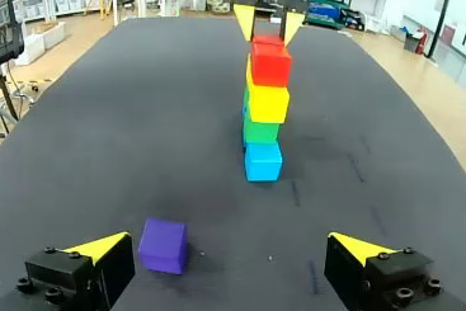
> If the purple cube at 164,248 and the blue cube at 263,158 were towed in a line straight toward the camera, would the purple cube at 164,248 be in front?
yes
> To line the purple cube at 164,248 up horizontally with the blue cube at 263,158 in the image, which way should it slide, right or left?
right
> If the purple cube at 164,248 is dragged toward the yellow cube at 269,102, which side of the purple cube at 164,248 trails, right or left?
left
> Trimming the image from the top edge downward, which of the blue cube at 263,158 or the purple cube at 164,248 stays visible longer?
the purple cube
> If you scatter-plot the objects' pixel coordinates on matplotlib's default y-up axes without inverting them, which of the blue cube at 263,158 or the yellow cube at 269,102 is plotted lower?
the yellow cube
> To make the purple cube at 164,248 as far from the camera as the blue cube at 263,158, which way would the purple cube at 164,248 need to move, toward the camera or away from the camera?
away from the camera
